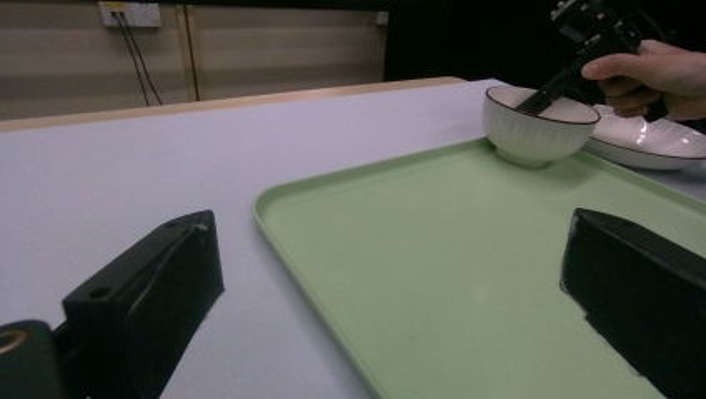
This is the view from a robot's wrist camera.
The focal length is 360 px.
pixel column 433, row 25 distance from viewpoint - 136.6 centimetres
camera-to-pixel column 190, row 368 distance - 17.7 centimetres
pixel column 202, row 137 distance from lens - 39.0 centimetres
